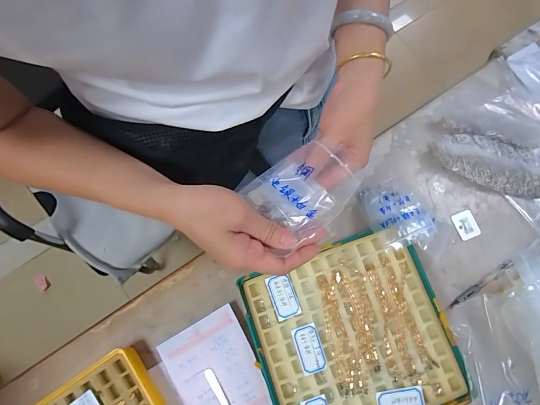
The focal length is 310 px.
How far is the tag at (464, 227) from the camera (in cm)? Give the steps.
Opposite edges: (459, 212), (473, 238)
True size ≈ 4.9 cm
Apparent size = √((473 - 459)² + (238 - 212)²) = 30 px
Distance = focal length × true size / apparent size = 310 × 4.9 / 30 = 50.6 cm
